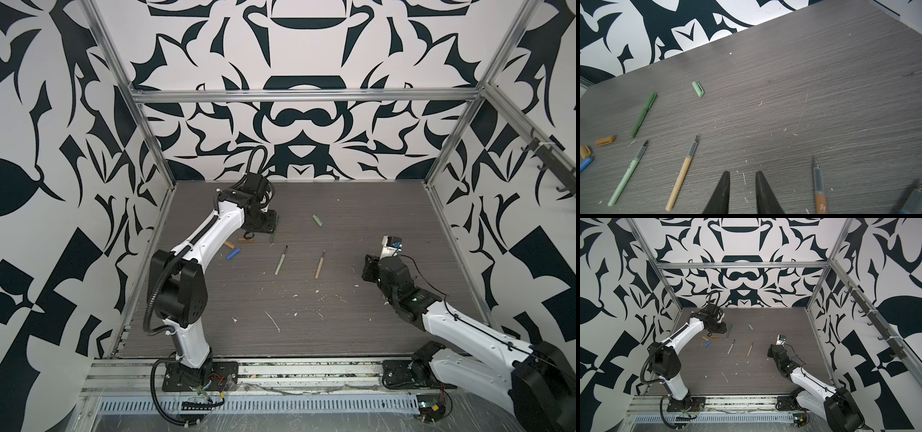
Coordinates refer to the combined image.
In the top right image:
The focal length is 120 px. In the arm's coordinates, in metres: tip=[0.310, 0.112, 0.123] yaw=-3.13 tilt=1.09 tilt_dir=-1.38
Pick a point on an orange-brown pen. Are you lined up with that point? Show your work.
Orange-brown pen: pixel (819, 187)
Where the gripper would land if lowered straight down: (766, 185)
Error right in the image ≈ 0.073 m
Error up in the image ≈ -0.004 m
Image right, in the arm's axes = (cos(yaw), sin(yaw)) = (cos(-3.13), sin(-3.13)) = (-1.000, -0.012)
Image up, in the arm's axes = (-sin(yaw), cos(yaw)) = (0.012, -1.000)
Move = error right * image right + error up * image up = 0.073 * (-1.000, -0.012) + (-0.004) * (0.012, -1.000) = (-0.073, 0.003) m
Target = tip + move = (0.310, 0.112) + (-0.073, 0.003) = (0.237, 0.115) m
Length of the move = sqrt((-0.073)^2 + 0.003^2) = 0.073 m
Lined up (within 0.02 m)? 0.073 >= 0.02, so no
